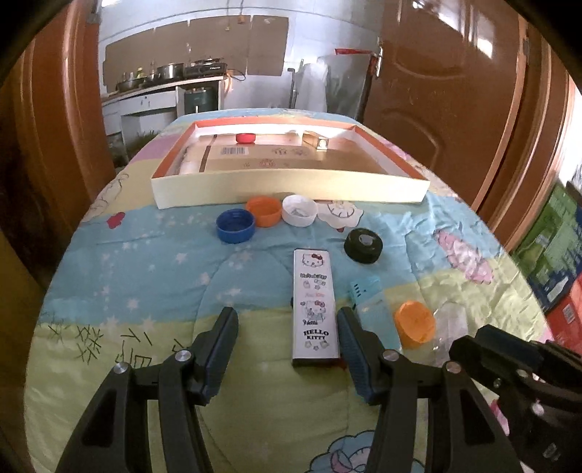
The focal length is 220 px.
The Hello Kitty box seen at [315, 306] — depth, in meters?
0.123 meters
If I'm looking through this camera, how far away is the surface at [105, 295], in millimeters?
114 millimeters
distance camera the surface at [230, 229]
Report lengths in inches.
6.5 inches
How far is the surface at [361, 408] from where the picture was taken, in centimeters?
9.1 centimeters
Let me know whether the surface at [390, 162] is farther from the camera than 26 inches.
no
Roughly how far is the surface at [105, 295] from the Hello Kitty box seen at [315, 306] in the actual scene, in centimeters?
14.2 centimeters
